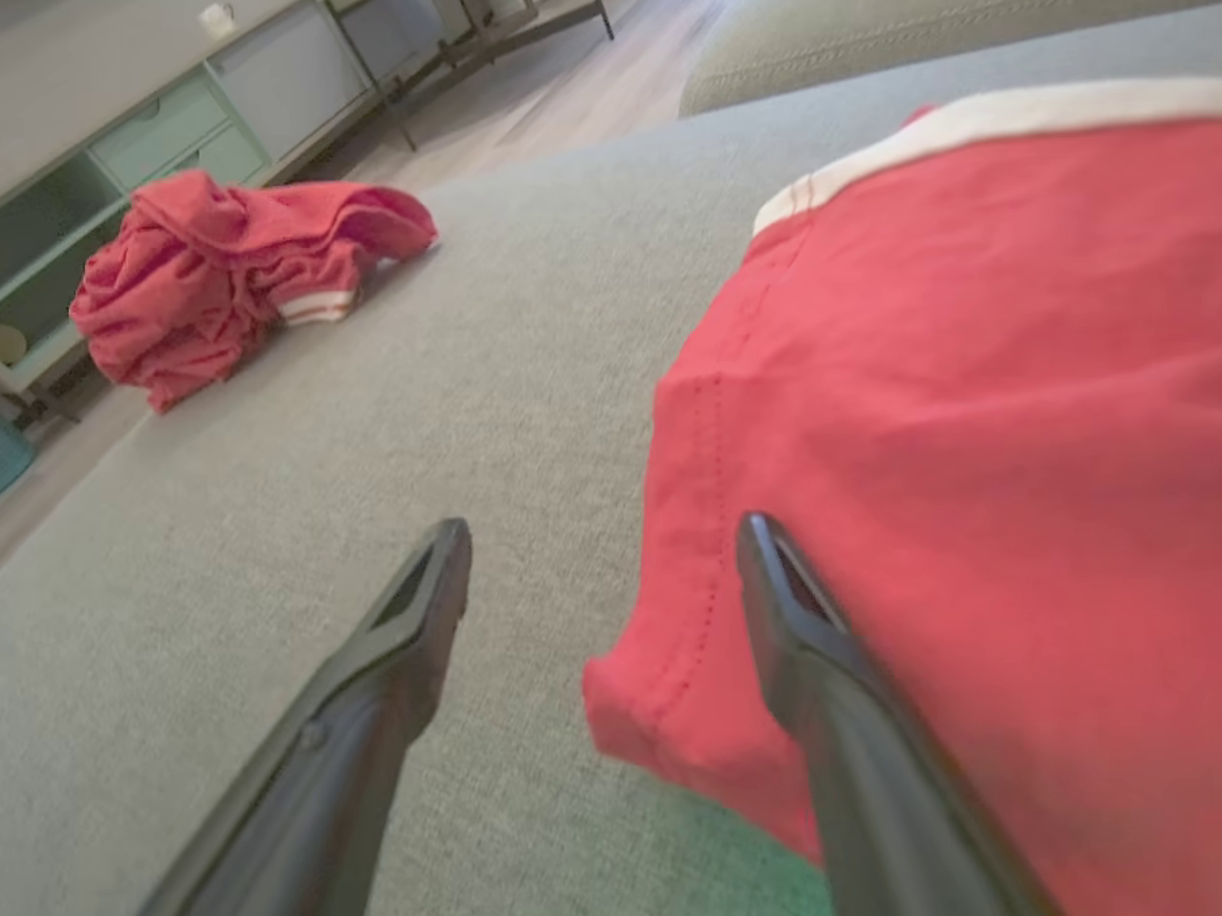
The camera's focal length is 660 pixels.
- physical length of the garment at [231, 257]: 0.171 m
